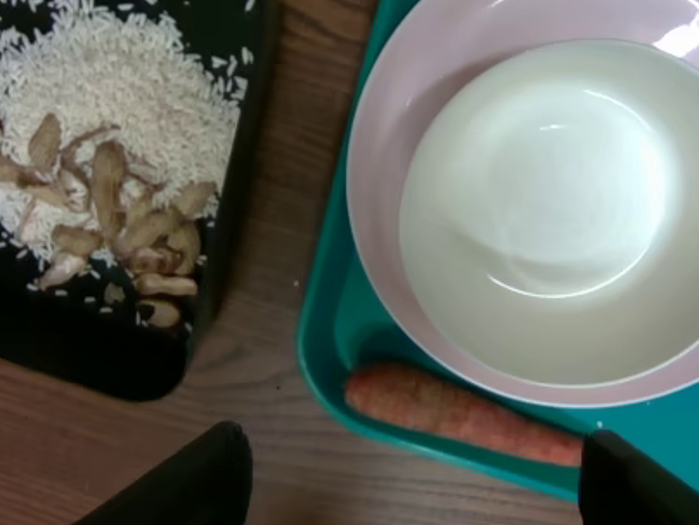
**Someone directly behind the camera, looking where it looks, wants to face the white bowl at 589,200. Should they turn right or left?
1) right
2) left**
1)

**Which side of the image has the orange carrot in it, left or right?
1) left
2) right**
2)

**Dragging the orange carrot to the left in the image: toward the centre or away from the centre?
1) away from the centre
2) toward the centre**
2)

